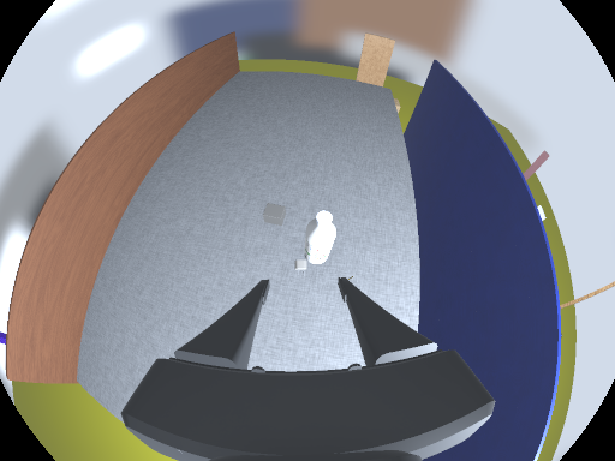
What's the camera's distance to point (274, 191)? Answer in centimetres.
64.2 centimetres.

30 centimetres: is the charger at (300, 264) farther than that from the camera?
yes

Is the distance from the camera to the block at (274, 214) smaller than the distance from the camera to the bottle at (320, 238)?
no

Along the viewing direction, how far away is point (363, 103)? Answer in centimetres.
That's 93.8 centimetres.

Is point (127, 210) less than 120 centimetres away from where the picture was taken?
yes

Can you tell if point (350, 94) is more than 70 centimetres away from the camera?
yes

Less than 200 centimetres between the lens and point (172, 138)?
yes

